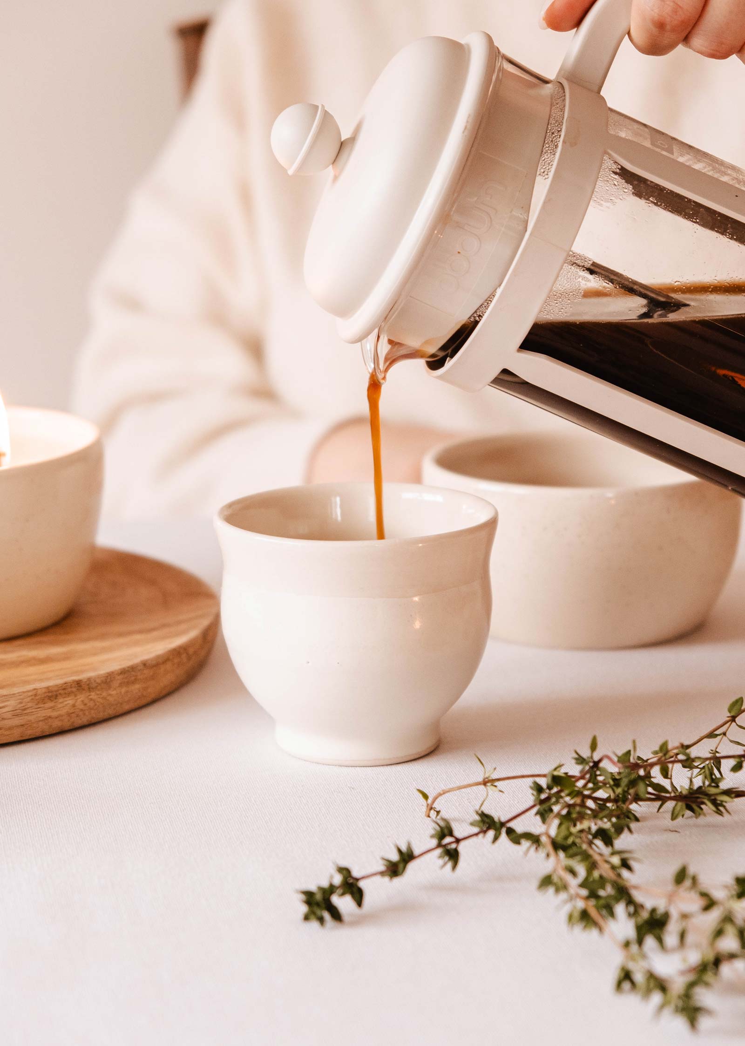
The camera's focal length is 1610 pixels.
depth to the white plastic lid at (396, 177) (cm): 45.8
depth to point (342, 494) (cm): 56.2
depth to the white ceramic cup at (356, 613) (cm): 48.7
